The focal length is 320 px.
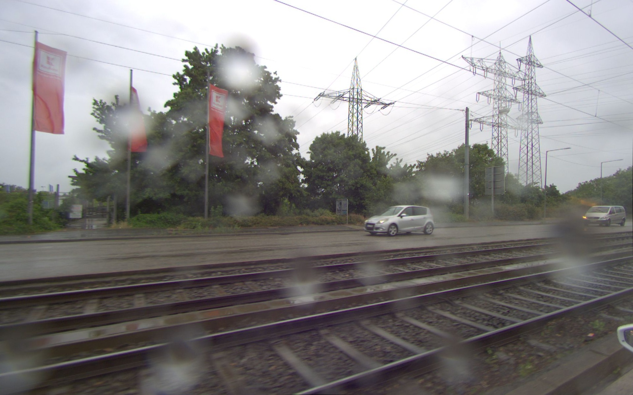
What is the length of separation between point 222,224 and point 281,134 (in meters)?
9.78

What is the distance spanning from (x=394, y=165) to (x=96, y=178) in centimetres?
2885

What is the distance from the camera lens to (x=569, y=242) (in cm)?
1419

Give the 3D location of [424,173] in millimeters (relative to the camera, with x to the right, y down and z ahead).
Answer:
(14309, -3454, 43919)

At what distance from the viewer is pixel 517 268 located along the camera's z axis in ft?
25.9

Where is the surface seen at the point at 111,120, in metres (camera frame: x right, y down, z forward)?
(-14.80, -5.42, 23.18)

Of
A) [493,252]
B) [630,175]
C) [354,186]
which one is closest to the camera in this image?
[493,252]

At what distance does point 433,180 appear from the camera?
43861 mm

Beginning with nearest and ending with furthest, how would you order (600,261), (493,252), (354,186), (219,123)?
1. (600,261)
2. (493,252)
3. (219,123)
4. (354,186)

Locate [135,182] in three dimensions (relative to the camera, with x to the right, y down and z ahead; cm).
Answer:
(-1390, -127, 2461)

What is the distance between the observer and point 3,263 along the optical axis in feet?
26.8

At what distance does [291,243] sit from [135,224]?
13.9m

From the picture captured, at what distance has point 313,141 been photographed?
3196 centimetres

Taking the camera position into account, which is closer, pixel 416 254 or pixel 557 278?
pixel 557 278

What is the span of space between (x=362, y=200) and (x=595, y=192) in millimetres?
43084

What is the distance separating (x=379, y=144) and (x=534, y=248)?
26.3m

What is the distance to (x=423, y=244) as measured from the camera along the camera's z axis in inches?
494

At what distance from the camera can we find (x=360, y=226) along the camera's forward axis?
22.2 m

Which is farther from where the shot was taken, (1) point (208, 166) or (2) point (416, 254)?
(1) point (208, 166)

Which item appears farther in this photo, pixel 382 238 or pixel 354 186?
pixel 354 186

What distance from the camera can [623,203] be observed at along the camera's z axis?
2226 inches

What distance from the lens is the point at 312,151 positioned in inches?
1234

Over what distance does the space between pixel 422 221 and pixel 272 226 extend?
9666 mm
